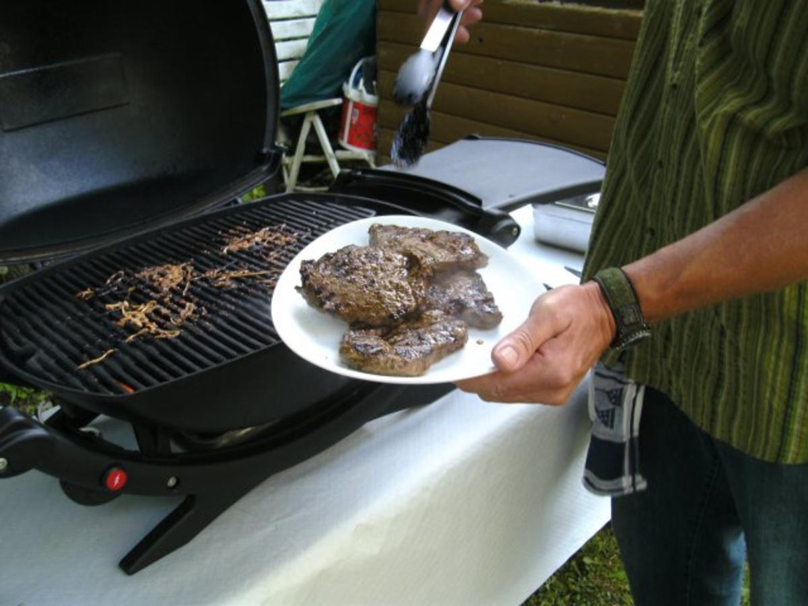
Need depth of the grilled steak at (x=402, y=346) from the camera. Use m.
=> It's about 1.045 metres away.
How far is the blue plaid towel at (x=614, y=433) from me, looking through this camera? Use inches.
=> Roughly 50.5 inches.
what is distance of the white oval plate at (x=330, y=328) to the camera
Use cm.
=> The depth is 110.0 centimetres.
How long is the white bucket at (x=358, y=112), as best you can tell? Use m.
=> 0.297 metres, roughly.
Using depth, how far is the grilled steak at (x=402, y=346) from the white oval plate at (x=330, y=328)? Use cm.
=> approx 9.3 centimetres
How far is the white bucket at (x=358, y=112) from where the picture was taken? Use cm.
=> The depth is 344.2 centimetres.
